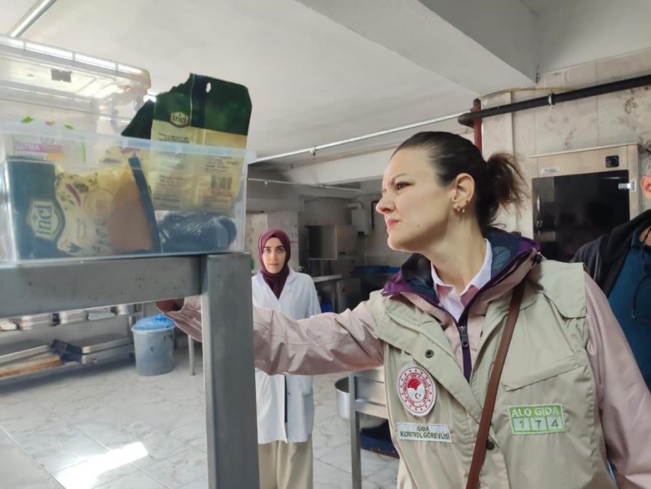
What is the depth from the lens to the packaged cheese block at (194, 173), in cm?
53.0
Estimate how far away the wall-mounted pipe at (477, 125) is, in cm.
276.2
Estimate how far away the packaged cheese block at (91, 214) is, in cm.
47.4
